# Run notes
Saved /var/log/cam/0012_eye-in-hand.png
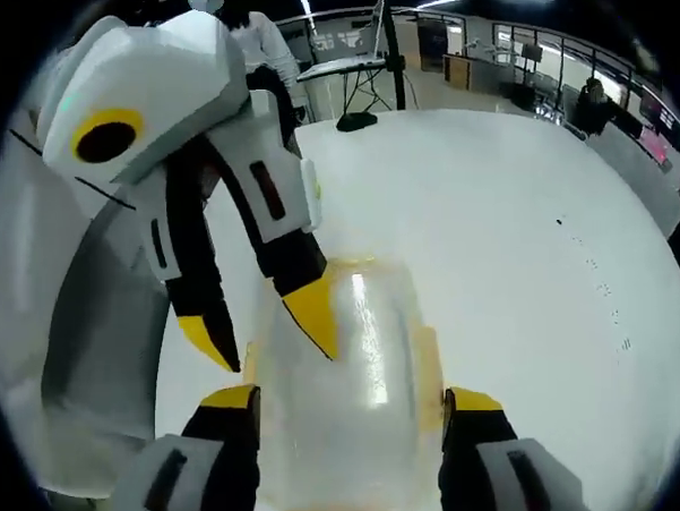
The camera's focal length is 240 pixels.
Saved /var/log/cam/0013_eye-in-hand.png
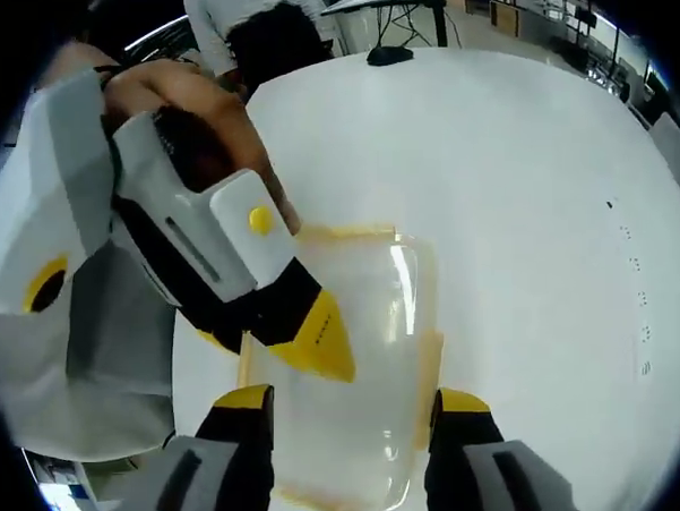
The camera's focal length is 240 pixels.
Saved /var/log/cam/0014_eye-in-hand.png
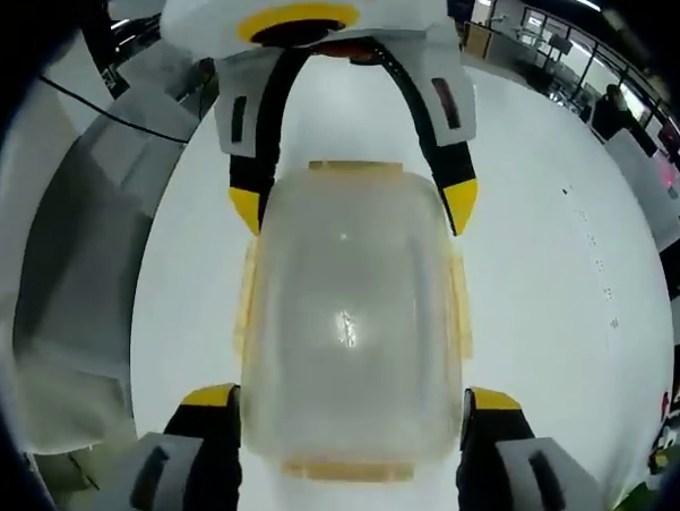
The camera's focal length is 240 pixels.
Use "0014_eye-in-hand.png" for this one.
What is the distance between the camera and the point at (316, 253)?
0.128 metres

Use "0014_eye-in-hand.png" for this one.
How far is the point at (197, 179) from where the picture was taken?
0.266 metres

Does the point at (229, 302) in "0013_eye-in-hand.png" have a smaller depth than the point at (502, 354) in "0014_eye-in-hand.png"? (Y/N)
Y

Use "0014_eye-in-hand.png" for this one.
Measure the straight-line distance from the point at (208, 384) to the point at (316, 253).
0.153 metres

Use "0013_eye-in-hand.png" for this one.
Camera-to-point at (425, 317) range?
0.184 metres

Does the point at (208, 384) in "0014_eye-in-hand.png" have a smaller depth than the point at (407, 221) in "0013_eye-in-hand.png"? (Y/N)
Y

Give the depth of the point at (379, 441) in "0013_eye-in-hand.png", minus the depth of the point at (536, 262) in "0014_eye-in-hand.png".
-0.042 metres

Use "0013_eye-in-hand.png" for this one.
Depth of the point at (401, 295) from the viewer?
0.197 metres

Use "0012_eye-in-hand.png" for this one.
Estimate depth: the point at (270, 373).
0.204 metres

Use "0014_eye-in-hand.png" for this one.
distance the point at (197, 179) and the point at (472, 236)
0.335 metres

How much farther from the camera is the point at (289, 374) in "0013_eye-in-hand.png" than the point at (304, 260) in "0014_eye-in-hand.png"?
0.069 metres

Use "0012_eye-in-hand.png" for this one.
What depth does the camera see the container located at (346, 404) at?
0.176 metres

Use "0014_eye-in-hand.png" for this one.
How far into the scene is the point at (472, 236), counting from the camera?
0.209 metres

